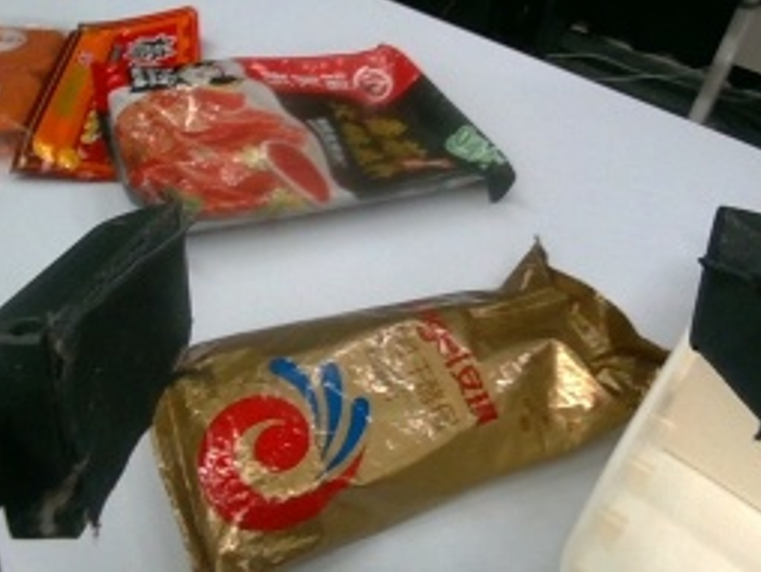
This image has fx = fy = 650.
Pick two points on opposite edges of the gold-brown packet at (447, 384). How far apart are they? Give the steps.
Real span ≈ 18.1 cm
Edges: (166, 478), (630, 324)
Span in pixels = √((630 − 166)² + (478 − 324)²) = 489 px
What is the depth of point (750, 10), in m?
1.521
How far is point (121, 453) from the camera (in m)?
0.073
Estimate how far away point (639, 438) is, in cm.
21.1
